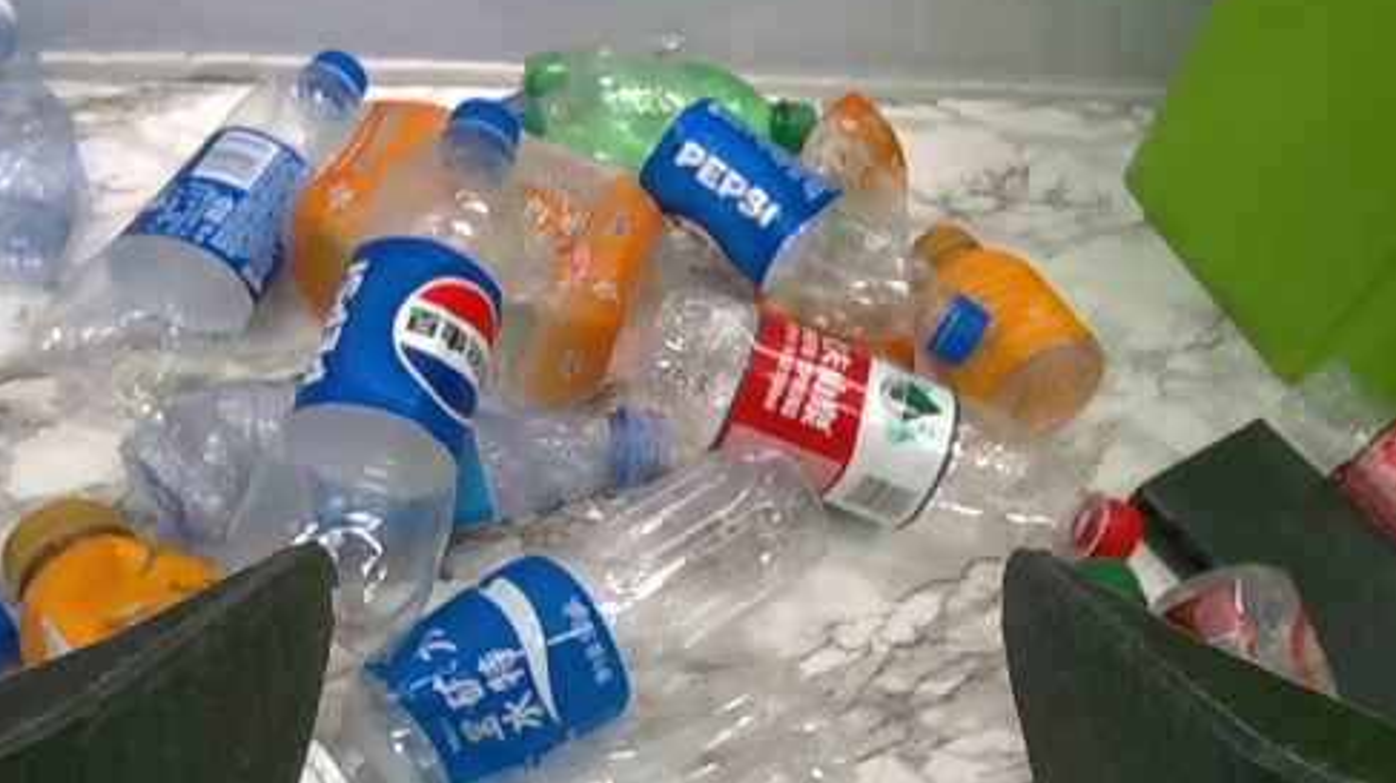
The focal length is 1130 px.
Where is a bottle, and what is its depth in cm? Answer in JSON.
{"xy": [170, 291], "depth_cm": 45.0}
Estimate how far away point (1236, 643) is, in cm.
42.8
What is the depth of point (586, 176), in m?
0.508
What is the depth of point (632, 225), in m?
0.487
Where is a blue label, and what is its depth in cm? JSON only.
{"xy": [718, 176], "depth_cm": 50.4}
